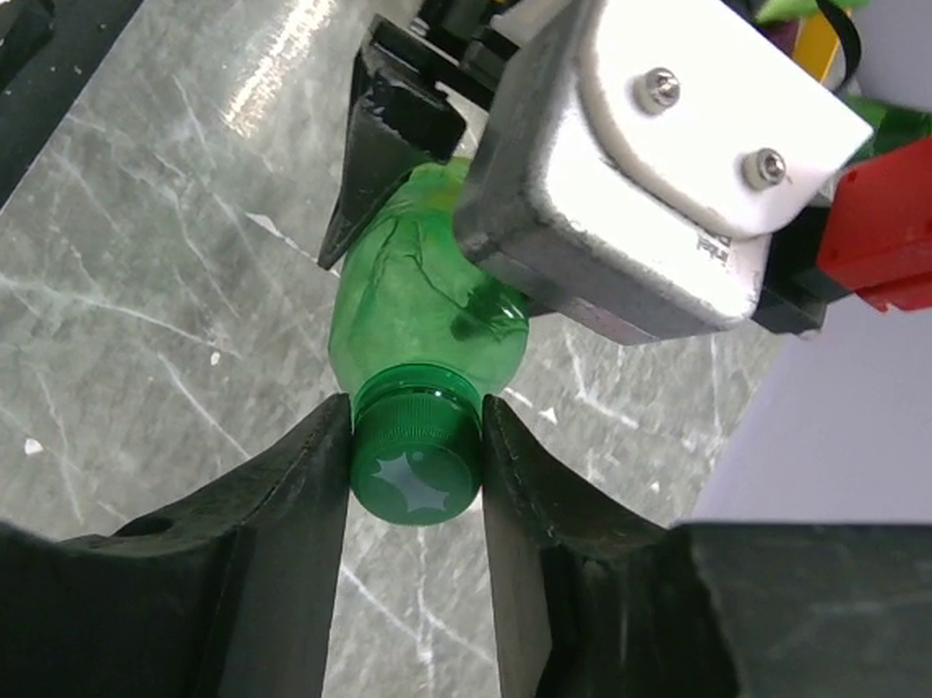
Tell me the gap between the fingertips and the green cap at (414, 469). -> 17 millimeters
